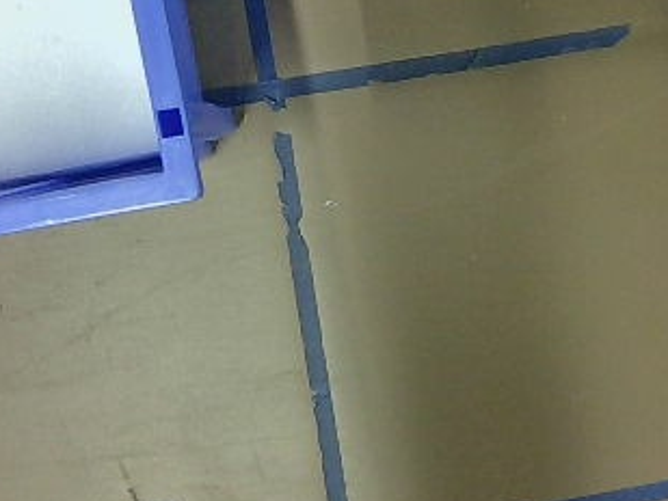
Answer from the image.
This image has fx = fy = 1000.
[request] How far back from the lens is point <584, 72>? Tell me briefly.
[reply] 49.0 centimeters, roughly.
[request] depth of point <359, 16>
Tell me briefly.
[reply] 49.0 centimeters from the camera.
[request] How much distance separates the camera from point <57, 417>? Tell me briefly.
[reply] Roughly 52.3 centimeters from the viewpoint.
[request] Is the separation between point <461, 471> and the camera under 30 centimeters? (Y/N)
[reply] N
